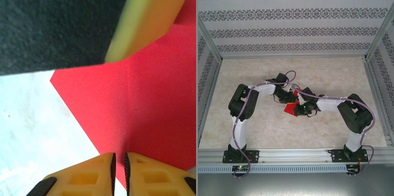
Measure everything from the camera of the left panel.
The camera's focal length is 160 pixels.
Measured left/right from the fingertips, the paper at pixel x=169, y=102 sits 0.022 m to the right.
In the wrist view, the vertical jog that puts the tool tip in line with the paper at pixel x=169, y=102 is 0.039 m up.
The depth of the paper at pixel x=169, y=102 is 0.074 m.
